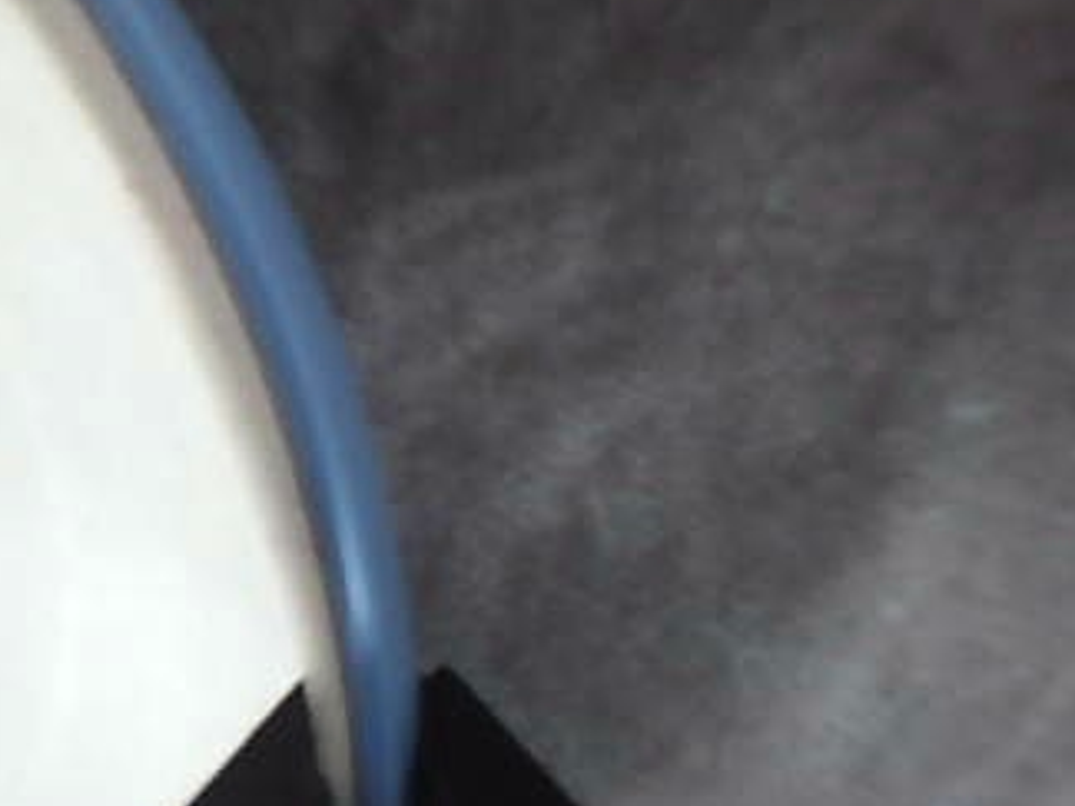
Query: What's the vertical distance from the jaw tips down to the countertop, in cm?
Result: I'd estimate 5.3 centimeters.
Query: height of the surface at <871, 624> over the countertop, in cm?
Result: It's 0.0 centimeters up.
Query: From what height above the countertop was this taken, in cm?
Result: It's 15.2 centimeters up.
